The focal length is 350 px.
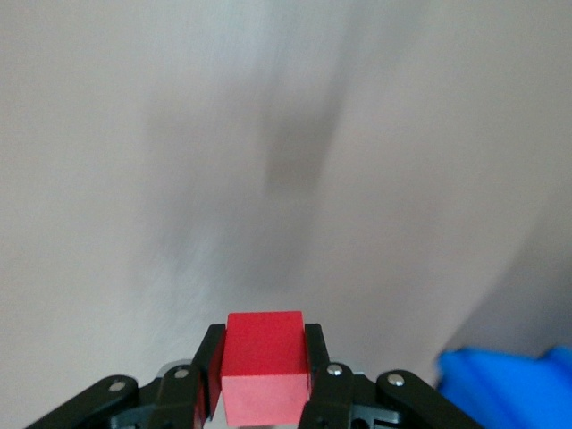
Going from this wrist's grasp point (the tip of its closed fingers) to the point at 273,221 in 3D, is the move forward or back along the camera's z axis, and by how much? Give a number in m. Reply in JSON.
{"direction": "forward", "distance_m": 0.104}

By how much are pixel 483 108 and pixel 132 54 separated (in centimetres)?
24.5

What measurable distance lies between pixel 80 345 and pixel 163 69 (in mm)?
237

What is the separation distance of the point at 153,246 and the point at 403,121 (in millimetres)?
208

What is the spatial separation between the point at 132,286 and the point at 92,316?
4.6 centimetres

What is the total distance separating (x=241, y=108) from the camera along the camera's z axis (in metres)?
0.23

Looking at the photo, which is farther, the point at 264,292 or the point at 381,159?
the point at 264,292

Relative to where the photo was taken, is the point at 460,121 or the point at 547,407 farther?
the point at 547,407

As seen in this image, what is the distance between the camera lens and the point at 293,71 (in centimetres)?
22.7

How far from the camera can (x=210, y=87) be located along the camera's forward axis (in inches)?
8.86

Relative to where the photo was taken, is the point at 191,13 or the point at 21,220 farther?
the point at 21,220

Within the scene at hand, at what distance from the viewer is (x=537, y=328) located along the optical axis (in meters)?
0.35

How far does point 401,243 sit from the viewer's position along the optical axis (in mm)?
290

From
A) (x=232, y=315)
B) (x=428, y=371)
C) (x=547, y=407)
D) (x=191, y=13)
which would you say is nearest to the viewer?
(x=232, y=315)

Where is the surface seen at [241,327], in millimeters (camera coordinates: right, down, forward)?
(-21, 51, 158)

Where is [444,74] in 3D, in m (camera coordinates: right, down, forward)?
(0.109, -0.099, 0.240)

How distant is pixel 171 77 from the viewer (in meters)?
0.22

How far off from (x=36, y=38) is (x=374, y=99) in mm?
214

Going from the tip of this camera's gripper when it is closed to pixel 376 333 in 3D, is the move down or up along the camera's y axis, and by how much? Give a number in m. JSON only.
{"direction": "down", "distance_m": 0.052}

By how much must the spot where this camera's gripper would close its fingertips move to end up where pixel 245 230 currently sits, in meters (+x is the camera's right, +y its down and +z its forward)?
(-0.022, -0.049, 0.104)

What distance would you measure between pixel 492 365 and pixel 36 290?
15.99 inches

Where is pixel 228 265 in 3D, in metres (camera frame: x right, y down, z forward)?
(-0.048, 0.040, 0.278)

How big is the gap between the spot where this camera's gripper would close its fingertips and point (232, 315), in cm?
2.0

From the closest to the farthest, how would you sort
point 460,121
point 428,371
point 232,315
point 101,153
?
1. point 232,315
2. point 101,153
3. point 460,121
4. point 428,371

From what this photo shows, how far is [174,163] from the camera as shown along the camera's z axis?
9.51 inches

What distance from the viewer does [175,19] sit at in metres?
0.21

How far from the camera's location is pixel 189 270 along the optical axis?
0.904ft
